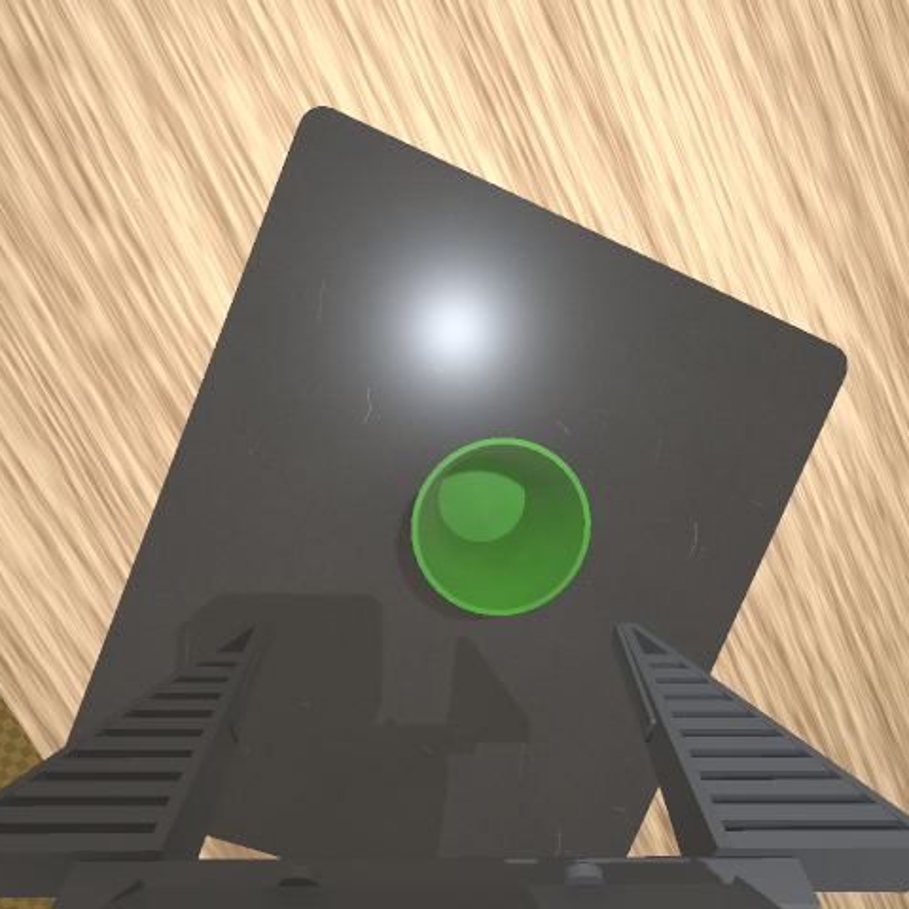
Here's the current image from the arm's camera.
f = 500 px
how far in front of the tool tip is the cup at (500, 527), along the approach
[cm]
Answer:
The cup at (500, 527): 19.3 cm.
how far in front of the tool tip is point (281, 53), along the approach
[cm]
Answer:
Point (281, 53): 30.4 cm.
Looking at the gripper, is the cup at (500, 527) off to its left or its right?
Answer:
Should be right.
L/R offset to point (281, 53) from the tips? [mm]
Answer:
99 mm to the left to line up with point (281, 53).
